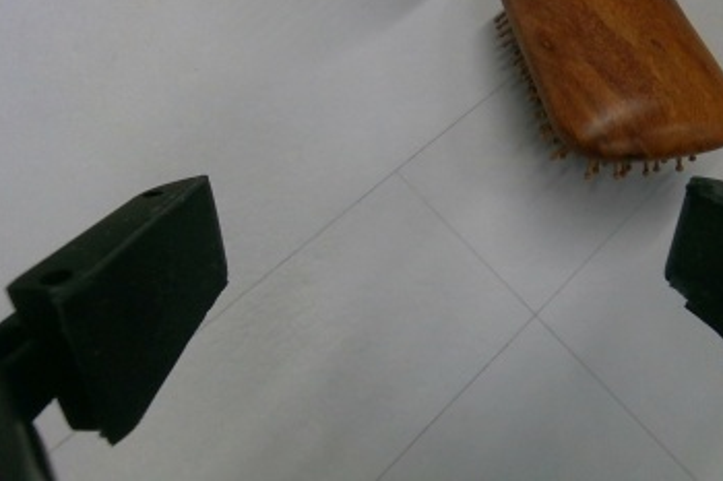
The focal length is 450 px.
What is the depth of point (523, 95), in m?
0.233
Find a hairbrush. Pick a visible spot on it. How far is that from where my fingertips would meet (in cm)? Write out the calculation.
Where the fingertips would meet: at (437, 214), depth ≈ 10.8 cm
Hairbrush: at (622, 62), depth ≈ 18.2 cm
Ahead = object depth - fingertip depth = 18.2 - 10.8 = 7.4 cm
Right of the fingertips ≈ 7.9 cm
Down from the fingertips ≈ -6.5 cm
Straight-line distance = √(ahead² + right² + down²) = √(7.4² + 7.9² + (-6.5)²) = 12.6 cm
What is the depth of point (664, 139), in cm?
17.5
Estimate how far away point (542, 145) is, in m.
0.226
